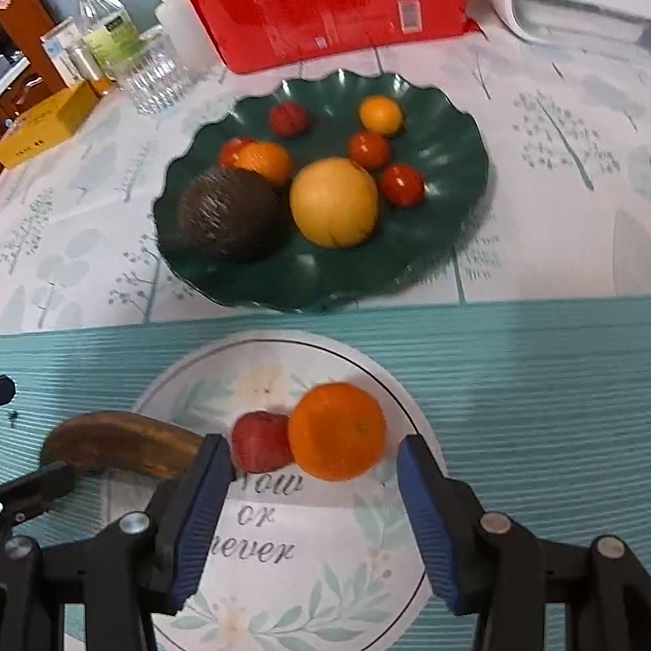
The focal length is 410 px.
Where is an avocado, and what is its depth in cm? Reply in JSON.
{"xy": [231, 215], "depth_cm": 22.6}
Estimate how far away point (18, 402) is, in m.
0.277
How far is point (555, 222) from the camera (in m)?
0.228
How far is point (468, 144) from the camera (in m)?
0.244
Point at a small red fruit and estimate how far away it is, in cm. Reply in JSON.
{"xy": [399, 182], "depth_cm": 23.9}
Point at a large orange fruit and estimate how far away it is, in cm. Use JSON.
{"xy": [336, 424], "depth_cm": 17.1}
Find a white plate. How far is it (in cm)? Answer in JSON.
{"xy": [313, 582], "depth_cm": 17.8}
